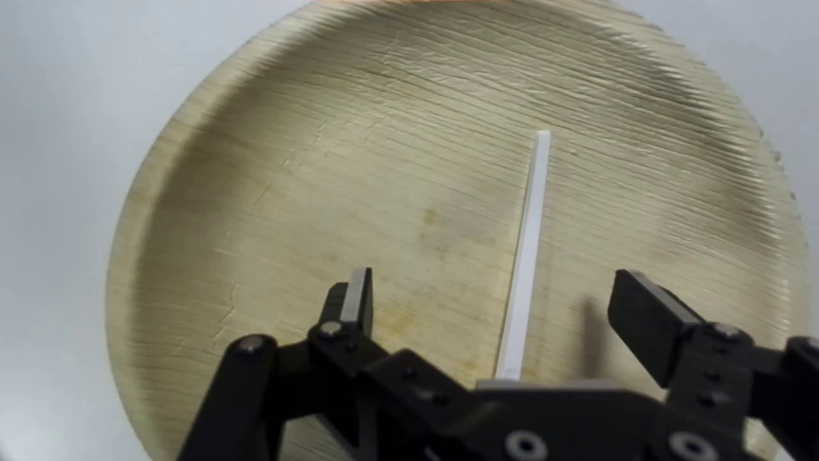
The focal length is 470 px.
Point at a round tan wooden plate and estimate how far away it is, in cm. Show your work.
Position in the image: (336, 161)
Endpoints: (113, 247), (778, 161)
Span in the image = √((778 − 113)² + (247 − 161)²) = 671 px
Actual span ≈ 22.8 cm
Depth = focal length × actual span / span in the image = 470 × 22.8 / 671 = 16.0 cm
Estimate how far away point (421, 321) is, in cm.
19.1
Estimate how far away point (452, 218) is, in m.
0.183
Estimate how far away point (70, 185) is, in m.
0.185
